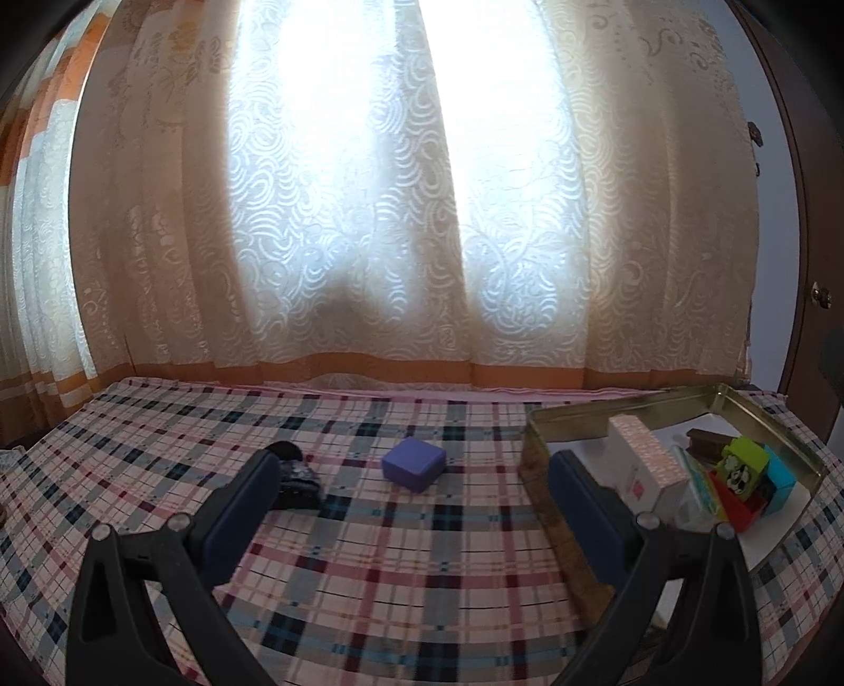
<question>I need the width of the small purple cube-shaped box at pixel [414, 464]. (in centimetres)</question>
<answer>4.6 centimetres</answer>
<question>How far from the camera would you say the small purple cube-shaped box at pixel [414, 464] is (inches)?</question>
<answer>9.3 inches</answer>
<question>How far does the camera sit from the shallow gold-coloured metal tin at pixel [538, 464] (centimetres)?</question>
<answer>20.4 centimetres</answer>
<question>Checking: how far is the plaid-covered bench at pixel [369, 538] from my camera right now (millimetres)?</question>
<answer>192 millimetres</answer>
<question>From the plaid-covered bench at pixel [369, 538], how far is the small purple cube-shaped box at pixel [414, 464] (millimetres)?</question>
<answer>68 millimetres</answer>
